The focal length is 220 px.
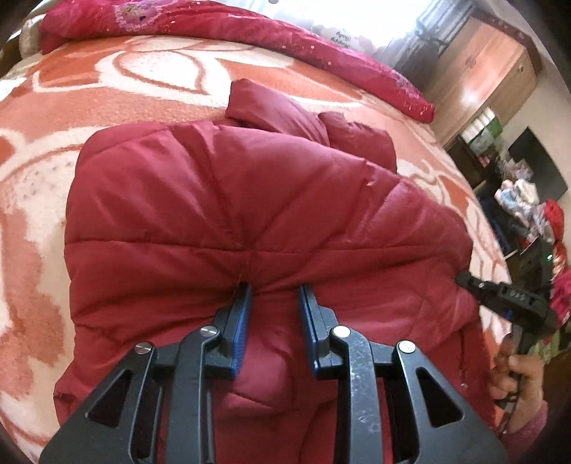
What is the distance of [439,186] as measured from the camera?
0.450 metres

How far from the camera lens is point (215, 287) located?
0.102 m

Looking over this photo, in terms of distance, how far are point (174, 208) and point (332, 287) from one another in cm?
8.9

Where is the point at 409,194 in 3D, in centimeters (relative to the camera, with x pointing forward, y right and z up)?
(12.5, 9.0, 2.6)

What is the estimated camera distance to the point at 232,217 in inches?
3.88

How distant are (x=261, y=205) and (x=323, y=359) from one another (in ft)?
0.232

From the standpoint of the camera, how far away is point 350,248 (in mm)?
111

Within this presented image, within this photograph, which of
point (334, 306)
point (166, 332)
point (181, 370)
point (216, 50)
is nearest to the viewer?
point (181, 370)

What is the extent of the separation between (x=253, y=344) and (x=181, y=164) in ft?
0.300

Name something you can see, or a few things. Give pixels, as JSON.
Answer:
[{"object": "bed", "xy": [106, 89]}]

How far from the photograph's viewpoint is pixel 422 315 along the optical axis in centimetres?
11.4

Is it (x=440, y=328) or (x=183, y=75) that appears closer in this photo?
(x=440, y=328)

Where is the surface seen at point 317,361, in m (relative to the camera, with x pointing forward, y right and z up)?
(0.068, 0.015, -0.045)

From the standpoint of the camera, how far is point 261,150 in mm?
101

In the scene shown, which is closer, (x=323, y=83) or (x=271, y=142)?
(x=271, y=142)

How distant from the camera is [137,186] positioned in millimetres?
82

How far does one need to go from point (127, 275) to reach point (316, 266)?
0.296ft

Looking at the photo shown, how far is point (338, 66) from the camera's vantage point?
0.590 meters
